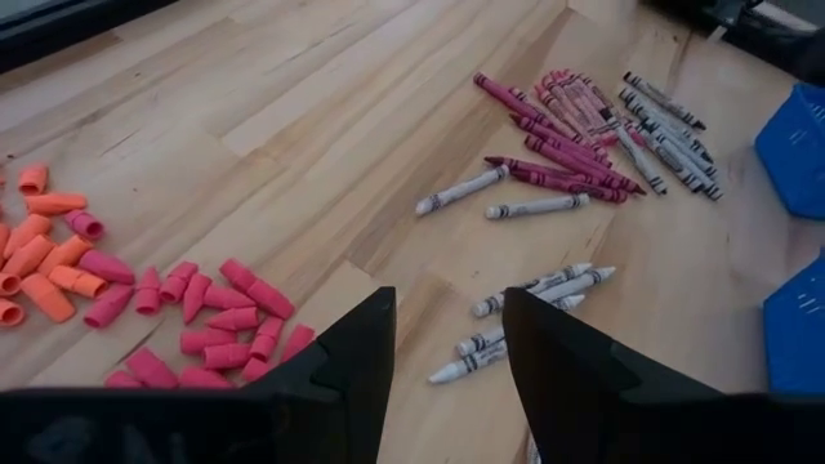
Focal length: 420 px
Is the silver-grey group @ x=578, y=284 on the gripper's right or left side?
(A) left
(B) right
B
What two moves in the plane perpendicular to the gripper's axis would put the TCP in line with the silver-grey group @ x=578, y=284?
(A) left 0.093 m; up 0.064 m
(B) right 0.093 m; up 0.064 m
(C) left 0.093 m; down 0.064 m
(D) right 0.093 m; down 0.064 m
D
